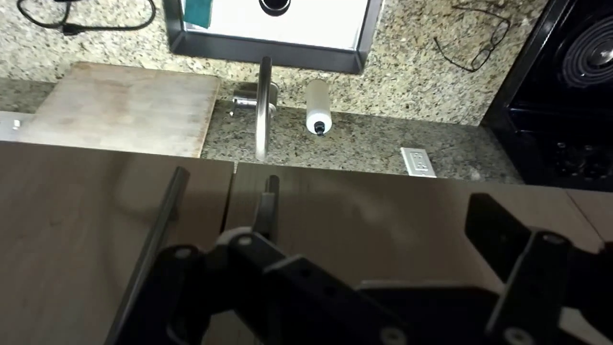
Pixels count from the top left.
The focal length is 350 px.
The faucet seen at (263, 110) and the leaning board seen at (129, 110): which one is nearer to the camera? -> the faucet
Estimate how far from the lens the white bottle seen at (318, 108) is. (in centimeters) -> Roughly 87.0 cm from the viewpoint.
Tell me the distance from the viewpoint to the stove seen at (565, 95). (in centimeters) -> Roughly 95.6 cm.
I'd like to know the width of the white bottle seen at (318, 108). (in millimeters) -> The white bottle seen at (318, 108): about 60 mm.
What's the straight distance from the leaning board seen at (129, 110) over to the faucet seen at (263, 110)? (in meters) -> The distance is about 0.390 m.
